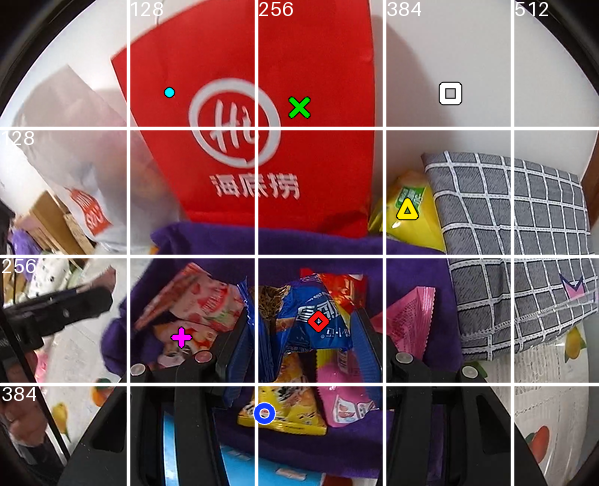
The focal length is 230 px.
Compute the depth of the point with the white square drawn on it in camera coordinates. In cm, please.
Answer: Approximately 18.1 cm.
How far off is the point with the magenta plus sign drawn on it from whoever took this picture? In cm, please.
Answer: Approximately 15.8 cm.
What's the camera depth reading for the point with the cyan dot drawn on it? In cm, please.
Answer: Approximately 13.3 cm.
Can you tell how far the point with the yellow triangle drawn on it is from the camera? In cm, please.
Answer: Approximately 22.7 cm.
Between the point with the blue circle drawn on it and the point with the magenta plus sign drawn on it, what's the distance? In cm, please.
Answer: Approximately 8.8 cm.
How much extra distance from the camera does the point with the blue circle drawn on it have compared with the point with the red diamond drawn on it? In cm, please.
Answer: Approximately 2.7 cm.
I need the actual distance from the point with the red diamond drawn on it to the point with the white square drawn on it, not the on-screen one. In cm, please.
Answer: Approximately 29.0 cm.
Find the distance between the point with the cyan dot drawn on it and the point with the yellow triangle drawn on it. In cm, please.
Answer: Approximately 26.0 cm.
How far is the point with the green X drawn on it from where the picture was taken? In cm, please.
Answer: Approximately 14.2 cm.
